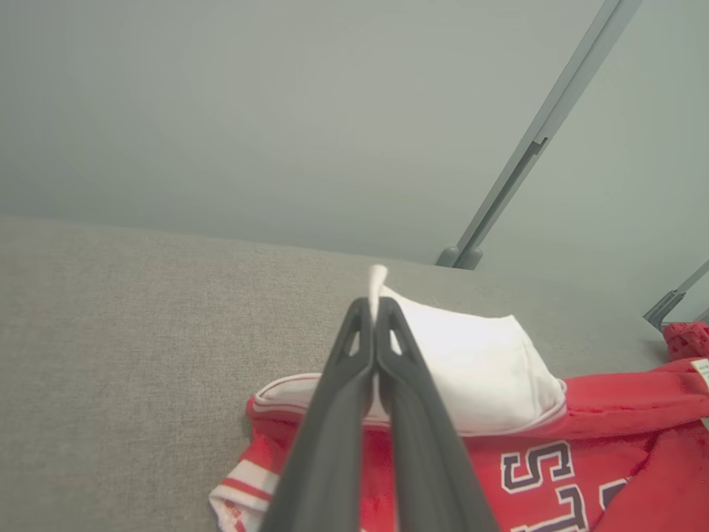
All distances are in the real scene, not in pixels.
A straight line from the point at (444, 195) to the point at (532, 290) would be 275 mm long.
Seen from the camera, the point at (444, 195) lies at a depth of 670 mm.
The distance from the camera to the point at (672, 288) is 1148 mm.
